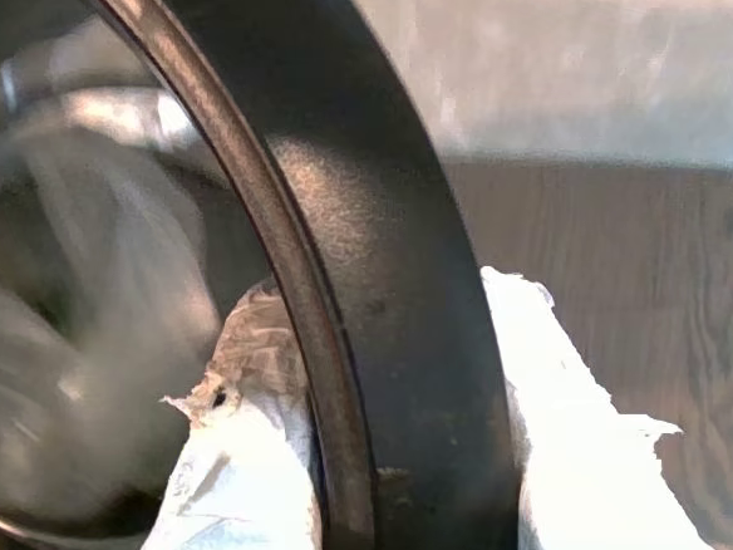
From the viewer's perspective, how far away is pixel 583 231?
2.537 ft

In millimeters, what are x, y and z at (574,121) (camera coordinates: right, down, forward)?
(192, -141, 774)

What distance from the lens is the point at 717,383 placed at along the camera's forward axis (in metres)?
0.804

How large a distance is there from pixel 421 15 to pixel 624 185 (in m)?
0.247

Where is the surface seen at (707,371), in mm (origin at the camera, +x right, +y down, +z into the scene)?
(333, 95, 801)

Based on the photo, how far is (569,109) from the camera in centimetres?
77.4

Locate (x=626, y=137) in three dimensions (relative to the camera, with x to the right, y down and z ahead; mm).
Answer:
(244, -128, 786)

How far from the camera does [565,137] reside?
772 mm

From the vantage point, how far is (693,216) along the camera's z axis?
80.0 cm

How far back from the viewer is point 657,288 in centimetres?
79.0

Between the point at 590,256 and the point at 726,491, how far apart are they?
279 mm

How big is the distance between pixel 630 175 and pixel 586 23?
146 millimetres

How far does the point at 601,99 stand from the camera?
2.564 ft

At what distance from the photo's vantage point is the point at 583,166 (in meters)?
0.775

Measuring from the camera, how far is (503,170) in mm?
757
